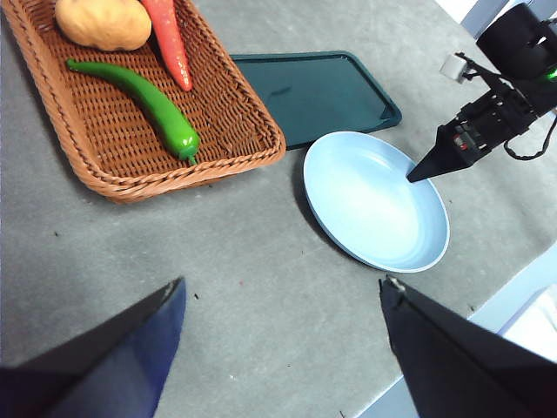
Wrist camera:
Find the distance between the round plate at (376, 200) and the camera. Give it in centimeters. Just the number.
49.5
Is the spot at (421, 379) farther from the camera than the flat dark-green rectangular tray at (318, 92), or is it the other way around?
flat dark-green rectangular tray at (318, 92)
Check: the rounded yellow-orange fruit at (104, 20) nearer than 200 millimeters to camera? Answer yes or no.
No
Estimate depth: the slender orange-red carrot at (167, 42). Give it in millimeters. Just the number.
439
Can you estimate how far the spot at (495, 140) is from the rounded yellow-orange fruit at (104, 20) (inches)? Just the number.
16.8
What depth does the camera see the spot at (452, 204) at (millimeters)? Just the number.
559
